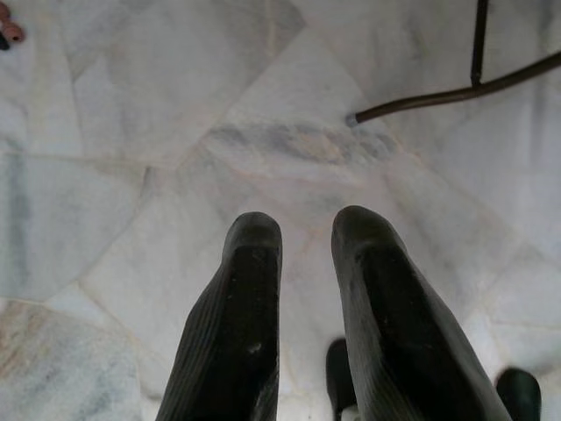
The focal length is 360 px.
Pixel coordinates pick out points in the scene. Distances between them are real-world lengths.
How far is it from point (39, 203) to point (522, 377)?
1016mm

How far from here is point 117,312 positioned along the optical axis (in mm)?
707

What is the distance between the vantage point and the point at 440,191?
0.69 meters

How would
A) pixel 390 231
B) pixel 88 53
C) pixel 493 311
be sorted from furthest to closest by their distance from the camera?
pixel 88 53
pixel 493 311
pixel 390 231

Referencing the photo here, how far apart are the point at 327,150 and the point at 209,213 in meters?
0.27

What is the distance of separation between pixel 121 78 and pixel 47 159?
0.813 feet

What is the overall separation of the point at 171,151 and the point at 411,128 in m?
0.51

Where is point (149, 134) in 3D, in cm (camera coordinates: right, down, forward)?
(-28.9, -16.9, 77.8)

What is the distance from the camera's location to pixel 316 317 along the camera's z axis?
671mm

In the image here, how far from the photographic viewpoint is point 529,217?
673 millimetres

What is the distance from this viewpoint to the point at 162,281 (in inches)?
27.95

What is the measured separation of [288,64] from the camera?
0.78 meters

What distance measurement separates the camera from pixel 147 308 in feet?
2.31

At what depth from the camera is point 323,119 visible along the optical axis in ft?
2.42

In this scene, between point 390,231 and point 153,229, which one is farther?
point 153,229

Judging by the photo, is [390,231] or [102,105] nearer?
[390,231]

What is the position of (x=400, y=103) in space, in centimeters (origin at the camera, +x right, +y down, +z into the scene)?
(21.5, -19.7, 64.1)

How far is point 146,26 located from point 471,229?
2.792ft

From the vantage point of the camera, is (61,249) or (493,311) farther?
(61,249)

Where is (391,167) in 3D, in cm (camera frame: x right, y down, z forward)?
(22.0, -8.9, 70.8)

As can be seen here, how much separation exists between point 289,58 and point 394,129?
282 millimetres

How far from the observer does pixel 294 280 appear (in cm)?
68.6

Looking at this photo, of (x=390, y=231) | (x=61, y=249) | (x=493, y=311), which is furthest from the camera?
(x=61, y=249)
